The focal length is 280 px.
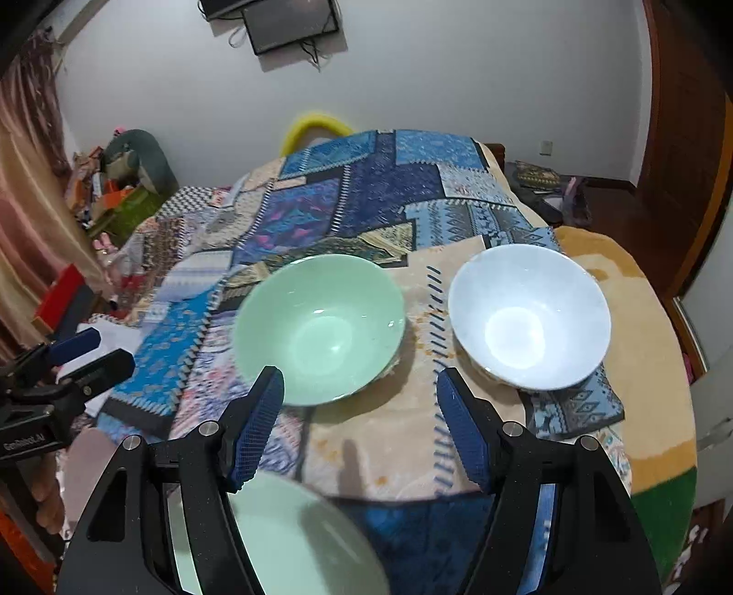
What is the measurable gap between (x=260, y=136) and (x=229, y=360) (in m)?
1.387

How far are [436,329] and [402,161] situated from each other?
422 millimetres

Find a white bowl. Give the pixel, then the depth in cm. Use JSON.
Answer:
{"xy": [528, 315], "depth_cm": 23.3}

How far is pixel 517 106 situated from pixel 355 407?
159.1 cm

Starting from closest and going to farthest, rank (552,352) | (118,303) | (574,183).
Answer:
1. (552,352)
2. (118,303)
3. (574,183)

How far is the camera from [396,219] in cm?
42.7

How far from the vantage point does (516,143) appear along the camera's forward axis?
3.907 feet

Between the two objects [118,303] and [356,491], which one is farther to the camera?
[118,303]

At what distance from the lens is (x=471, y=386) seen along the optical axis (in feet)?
0.670

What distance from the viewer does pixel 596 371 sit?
0.171 meters

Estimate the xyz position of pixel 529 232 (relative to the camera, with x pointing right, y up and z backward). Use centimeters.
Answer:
(19.2, 8.0, -26.9)

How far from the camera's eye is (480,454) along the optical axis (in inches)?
2.63

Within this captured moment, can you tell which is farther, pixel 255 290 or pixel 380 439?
pixel 255 290

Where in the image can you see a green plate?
[293,544]

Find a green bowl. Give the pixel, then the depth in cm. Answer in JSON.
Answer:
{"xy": [320, 327], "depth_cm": 27.2}

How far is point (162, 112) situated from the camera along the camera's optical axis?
1011mm

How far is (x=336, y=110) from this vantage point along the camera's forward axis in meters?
1.138

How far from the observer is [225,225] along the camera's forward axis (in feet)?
2.013

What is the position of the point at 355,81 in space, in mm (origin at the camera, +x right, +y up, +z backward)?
(-16, 1037, -1021)

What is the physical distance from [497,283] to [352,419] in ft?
0.572
